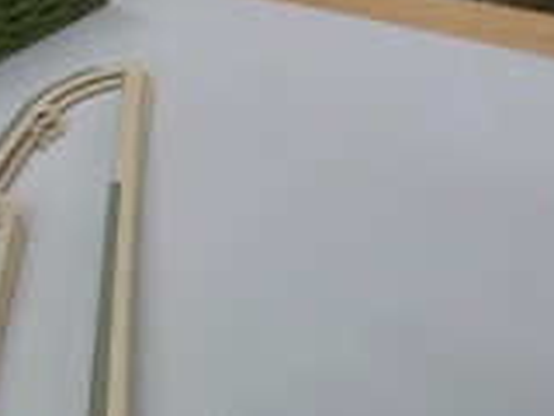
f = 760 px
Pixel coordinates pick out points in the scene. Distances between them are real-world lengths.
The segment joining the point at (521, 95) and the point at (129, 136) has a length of 0.211 m.
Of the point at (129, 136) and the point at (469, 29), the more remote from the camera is the point at (469, 29).
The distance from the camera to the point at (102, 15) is 0.546 m.
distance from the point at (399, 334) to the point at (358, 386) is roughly 0.029 m
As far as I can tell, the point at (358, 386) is 0.273 m from the camera.
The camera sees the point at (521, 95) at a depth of 0.413 m.
